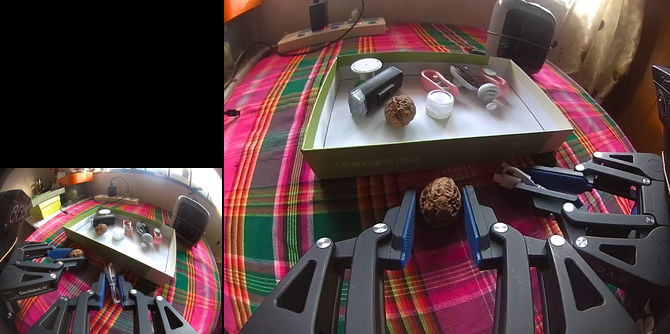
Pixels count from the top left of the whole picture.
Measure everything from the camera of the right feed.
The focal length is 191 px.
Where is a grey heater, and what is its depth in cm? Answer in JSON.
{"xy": [521, 33], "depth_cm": 24.8}
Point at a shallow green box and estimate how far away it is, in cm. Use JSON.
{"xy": [433, 155], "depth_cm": 13.2}
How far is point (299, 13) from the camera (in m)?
0.304
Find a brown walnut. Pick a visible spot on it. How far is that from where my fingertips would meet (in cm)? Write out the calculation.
Where the fingertips would meet: at (438, 192), depth ≈ 13.1 cm
Brown walnut: at (440, 204), depth ≈ 10.2 cm
Ahead = object depth - fingertip depth = 10.2 - 13.1 = -2.9 cm
Right of the fingertips ≈ 0.1 cm
Down from the fingertips ≈ -0.1 cm
Total distance = √(ahead² + right² + down²) = √((-2.9)² + 0.1² + (-0.1)²) = 2.9 cm
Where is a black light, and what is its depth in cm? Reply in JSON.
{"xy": [375, 92], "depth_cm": 16.7}
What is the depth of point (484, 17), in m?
0.488
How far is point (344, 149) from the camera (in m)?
0.107
